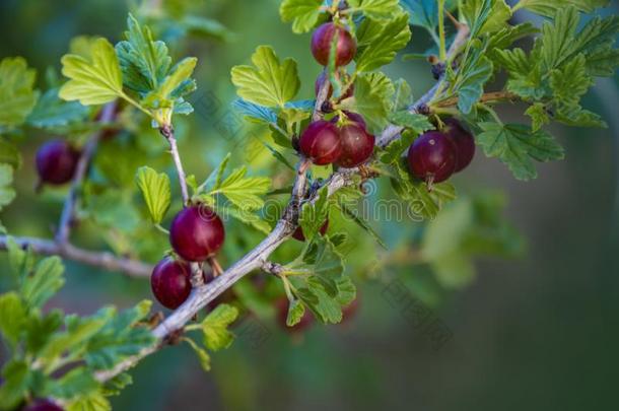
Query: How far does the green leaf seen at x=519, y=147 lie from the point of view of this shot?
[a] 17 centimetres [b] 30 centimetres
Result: b
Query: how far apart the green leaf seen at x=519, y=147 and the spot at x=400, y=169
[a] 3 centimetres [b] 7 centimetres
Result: a
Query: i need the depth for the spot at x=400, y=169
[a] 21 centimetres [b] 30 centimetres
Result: b
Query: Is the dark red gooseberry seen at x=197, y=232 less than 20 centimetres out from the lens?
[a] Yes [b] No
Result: b
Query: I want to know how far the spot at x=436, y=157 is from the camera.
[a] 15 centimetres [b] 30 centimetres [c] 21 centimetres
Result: b
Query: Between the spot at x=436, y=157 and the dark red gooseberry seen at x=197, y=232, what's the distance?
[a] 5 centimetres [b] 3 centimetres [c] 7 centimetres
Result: c
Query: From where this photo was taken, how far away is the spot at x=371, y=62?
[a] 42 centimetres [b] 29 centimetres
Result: b
